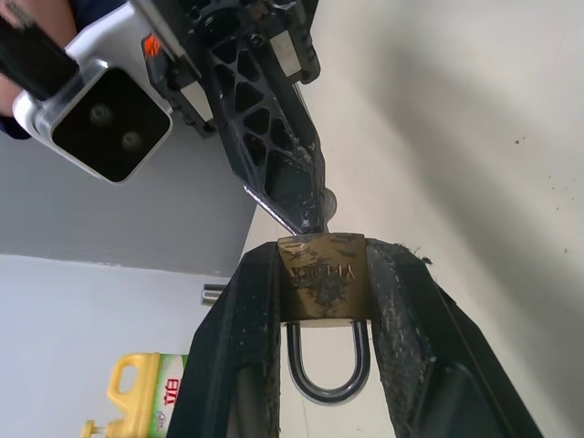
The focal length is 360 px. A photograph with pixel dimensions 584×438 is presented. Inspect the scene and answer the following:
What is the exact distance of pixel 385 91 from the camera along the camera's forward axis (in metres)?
0.274

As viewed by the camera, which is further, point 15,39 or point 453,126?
point 453,126

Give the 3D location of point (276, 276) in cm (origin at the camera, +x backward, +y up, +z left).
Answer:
(-8.2, -1.3, 0.4)

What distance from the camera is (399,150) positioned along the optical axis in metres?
0.247

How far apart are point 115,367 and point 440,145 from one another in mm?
577

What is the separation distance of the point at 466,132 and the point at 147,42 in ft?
0.515

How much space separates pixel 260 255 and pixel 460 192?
0.139m

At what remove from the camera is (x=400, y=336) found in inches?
2.69

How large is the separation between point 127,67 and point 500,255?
176mm

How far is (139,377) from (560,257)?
55.4cm

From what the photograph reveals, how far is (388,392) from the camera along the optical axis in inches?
3.15

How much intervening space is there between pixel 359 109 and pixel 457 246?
0.173 m

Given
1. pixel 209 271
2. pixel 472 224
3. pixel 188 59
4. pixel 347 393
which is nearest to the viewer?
pixel 347 393

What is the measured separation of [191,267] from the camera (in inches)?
31.29

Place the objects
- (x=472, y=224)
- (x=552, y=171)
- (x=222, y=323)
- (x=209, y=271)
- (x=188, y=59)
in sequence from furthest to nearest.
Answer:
(x=209, y=271) > (x=472, y=224) > (x=552, y=171) > (x=188, y=59) > (x=222, y=323)

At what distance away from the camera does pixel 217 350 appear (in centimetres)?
6.2

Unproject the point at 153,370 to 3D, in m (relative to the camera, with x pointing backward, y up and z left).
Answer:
(-0.529, -0.223, 0.205)

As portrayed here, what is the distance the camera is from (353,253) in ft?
0.301

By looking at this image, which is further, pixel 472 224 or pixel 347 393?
pixel 472 224

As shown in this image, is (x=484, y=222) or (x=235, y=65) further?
(x=484, y=222)

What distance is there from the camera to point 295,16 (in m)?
0.123

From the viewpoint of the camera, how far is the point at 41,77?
0.118m

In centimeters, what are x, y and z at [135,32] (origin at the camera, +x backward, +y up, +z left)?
(-13.4, 7.2, 5.9)
